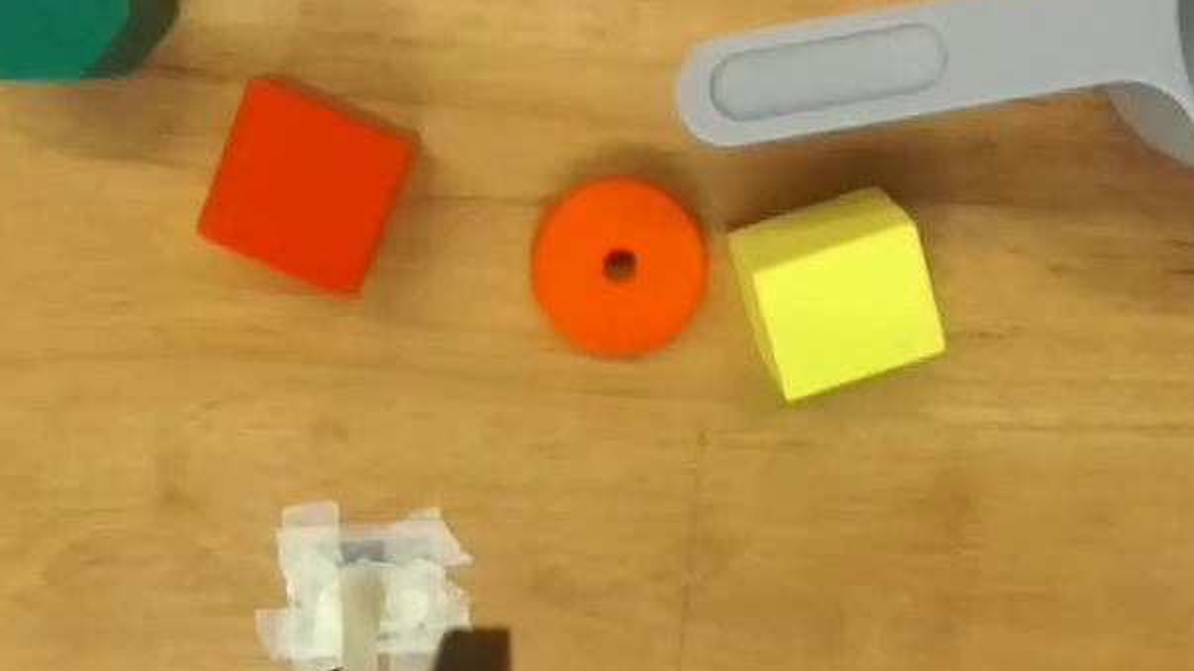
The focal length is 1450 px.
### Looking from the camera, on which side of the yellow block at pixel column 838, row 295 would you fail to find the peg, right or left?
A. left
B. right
B.

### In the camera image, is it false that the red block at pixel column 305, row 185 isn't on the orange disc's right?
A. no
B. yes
A.

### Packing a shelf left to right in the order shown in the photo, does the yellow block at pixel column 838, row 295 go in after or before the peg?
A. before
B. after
B.

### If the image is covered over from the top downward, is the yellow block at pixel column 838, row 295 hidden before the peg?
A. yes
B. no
A.

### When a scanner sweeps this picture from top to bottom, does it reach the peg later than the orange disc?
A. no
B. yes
B.

